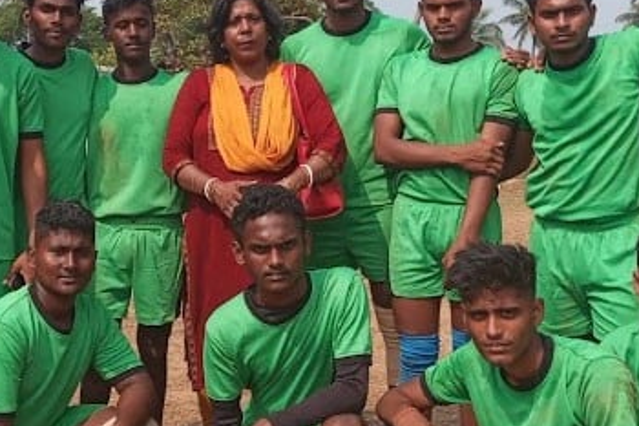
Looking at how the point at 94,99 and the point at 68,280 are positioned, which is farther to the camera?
the point at 94,99

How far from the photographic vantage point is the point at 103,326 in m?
3.61

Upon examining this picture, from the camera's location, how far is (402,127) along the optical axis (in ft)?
13.1

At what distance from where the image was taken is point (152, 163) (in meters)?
4.18

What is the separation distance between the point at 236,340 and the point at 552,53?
4.83 ft

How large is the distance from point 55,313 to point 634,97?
2.09 m

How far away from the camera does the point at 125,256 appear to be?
421cm

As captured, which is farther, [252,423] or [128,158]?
[128,158]

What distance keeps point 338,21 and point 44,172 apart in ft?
4.31

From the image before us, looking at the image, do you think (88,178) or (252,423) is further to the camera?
(88,178)

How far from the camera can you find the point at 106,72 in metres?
4.42

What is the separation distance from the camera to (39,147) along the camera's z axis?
388 centimetres

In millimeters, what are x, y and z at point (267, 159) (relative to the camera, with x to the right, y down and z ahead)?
(-196, -198, 3889)

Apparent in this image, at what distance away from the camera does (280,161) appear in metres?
3.90

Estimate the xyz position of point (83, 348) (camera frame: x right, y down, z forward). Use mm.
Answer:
(-811, 464, 3527)

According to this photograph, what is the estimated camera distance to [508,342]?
2866 millimetres

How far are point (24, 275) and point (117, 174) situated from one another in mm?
726

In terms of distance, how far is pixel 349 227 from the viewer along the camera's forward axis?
4.21 meters

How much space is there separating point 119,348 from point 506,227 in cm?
1255

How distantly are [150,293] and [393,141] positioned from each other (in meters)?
1.16

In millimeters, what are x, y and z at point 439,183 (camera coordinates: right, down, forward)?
(439, -109, 3923)
